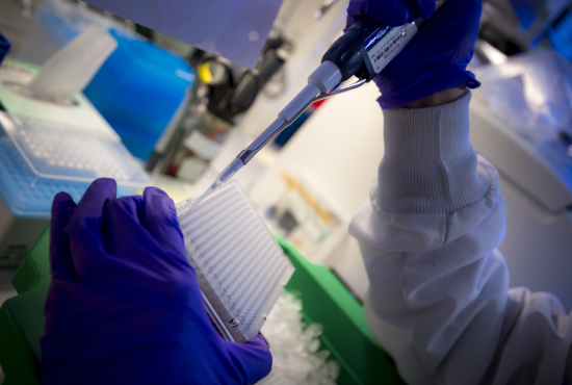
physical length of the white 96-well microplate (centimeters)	10.9
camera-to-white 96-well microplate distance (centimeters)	28.6
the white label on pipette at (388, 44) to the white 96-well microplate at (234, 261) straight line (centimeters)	19.0
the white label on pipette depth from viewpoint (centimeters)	27.5
